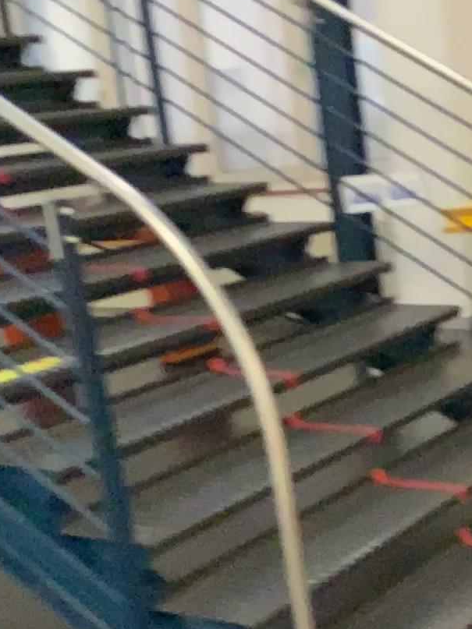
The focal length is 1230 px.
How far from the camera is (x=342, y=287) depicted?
470 cm

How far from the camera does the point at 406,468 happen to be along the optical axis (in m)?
3.89

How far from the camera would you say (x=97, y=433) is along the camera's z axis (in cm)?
298

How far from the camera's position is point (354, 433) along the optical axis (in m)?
3.93

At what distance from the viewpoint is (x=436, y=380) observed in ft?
14.6

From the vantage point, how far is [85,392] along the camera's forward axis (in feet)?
9.84

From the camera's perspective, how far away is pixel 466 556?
3.49 meters

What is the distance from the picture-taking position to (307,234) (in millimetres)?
4910
